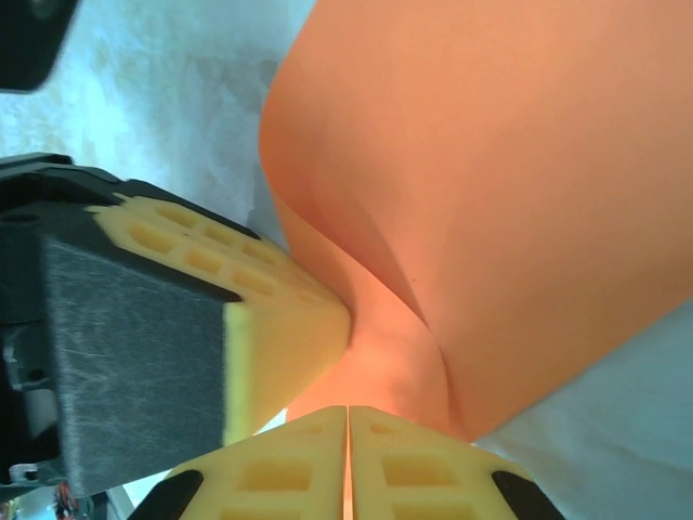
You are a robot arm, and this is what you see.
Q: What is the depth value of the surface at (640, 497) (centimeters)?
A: The depth is 7.2 cm.
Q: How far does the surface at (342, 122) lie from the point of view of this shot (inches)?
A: Roughly 4.2 in from the viewpoint.
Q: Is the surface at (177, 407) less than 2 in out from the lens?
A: no
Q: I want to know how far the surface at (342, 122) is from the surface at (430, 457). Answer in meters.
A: About 0.077 m.
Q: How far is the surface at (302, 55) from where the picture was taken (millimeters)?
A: I'd say 112 mm.
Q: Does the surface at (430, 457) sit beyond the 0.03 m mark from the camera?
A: yes
